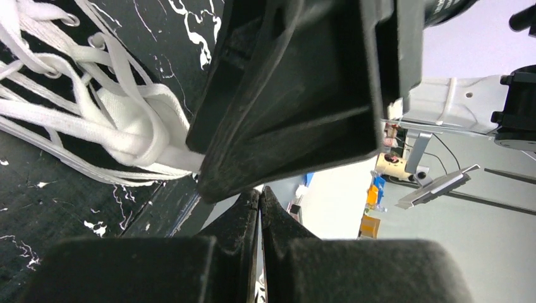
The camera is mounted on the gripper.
Along the gripper's pointing direction, how far is the fingertip plane from the sneaker near (x=86, y=105) (centimetres)? Roughly is fine.
Approximately 3 cm.
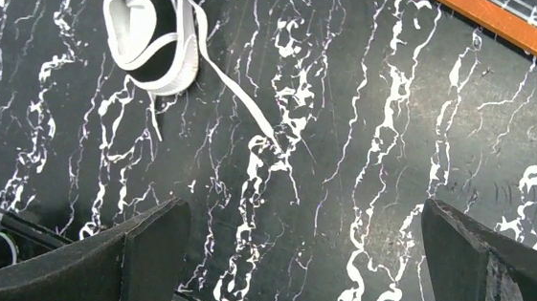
Along the gripper's pointing direction, how far is the fingertip plane from the shoe near (x=150, y=9) (centimetres)? Roughly is fine.
Approximately 30 cm.
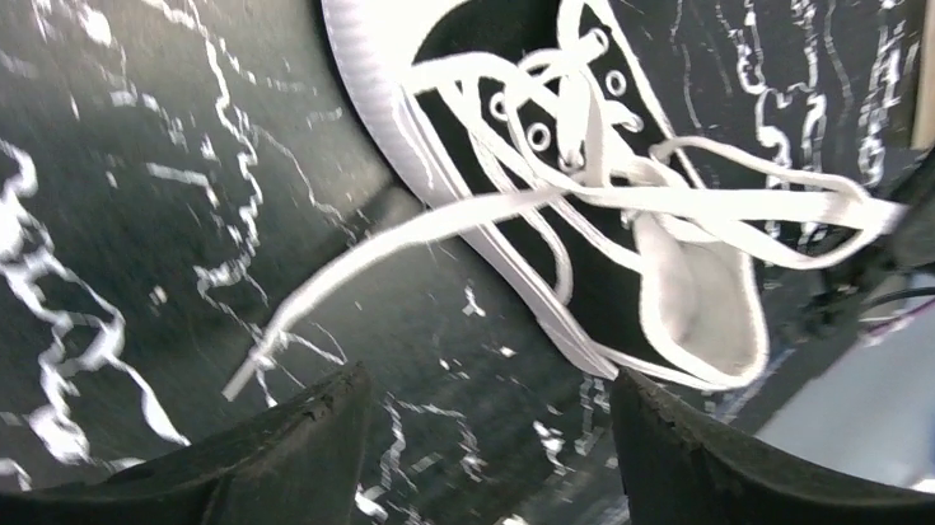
Along the gripper's pointing direction, how far is the fingertip plane from the shoe near (x=501, y=92) (centimetres)? Roughly is fine.
Approximately 9 cm.
